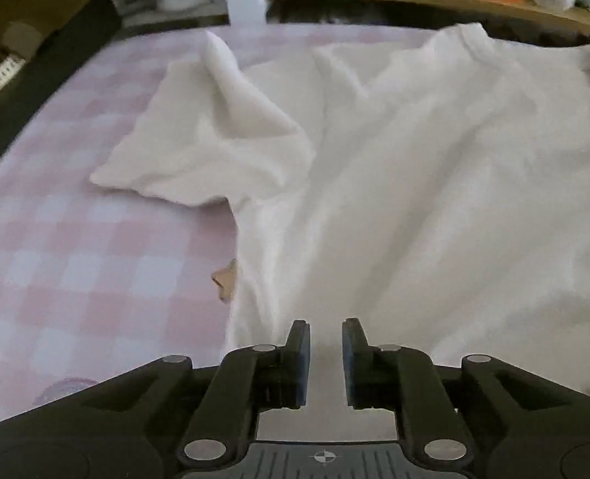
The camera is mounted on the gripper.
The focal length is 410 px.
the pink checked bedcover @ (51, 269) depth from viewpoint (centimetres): 21.9
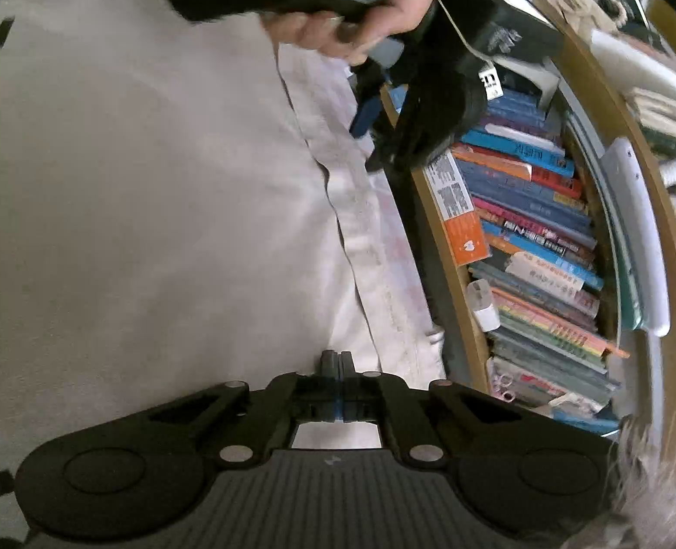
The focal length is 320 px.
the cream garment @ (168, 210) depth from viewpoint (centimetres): 11.3
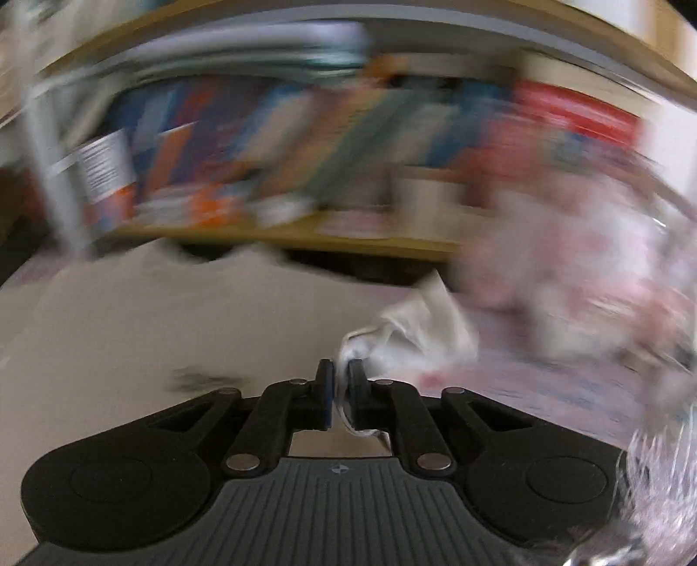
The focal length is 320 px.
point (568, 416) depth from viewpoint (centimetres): 22.1
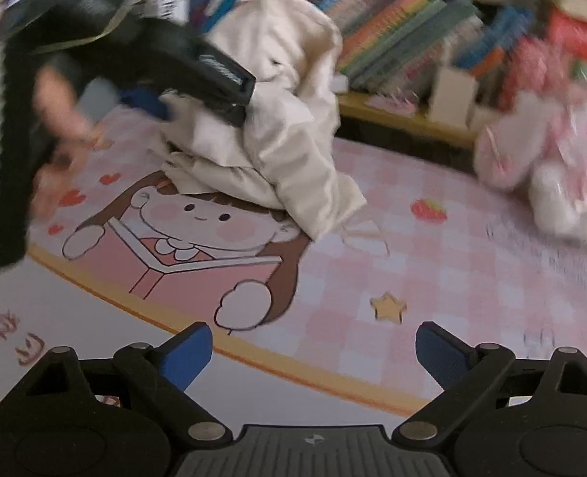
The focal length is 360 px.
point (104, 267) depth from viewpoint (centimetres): 24.6
